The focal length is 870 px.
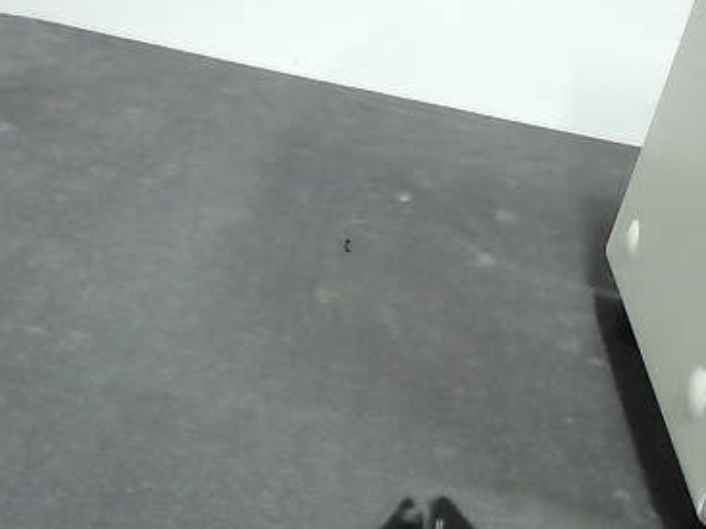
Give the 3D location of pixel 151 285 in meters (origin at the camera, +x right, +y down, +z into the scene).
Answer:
(-0.092, 0.010, 0.410)

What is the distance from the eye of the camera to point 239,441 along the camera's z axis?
323mm

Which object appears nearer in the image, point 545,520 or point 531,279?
point 545,520

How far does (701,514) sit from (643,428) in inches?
3.61

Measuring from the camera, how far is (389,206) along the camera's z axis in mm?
534

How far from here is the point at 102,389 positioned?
339 millimetres

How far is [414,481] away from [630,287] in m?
0.149

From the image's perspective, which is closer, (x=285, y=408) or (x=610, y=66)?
(x=285, y=408)

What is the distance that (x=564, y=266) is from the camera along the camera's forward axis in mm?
498

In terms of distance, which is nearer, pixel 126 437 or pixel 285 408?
pixel 126 437

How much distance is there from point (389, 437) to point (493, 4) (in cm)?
45.0

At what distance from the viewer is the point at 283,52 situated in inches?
28.43

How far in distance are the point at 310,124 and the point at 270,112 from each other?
3.1 cm

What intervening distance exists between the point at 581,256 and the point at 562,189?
0.105 meters

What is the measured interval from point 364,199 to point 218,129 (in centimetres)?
12.4

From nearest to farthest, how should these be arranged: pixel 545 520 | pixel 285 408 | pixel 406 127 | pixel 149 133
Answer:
pixel 545 520 < pixel 285 408 < pixel 149 133 < pixel 406 127

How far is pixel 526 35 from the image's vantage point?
0.694 metres

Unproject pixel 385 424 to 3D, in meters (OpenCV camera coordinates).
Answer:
(0.013, 0.064, 0.344)

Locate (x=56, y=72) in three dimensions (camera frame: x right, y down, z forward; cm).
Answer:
(-20.5, -13.3, 64.1)

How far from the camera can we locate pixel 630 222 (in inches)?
16.31

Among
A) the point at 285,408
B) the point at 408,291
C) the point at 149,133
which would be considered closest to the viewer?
the point at 285,408

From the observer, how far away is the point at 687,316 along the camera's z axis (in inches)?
12.56

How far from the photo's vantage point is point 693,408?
0.968 feet
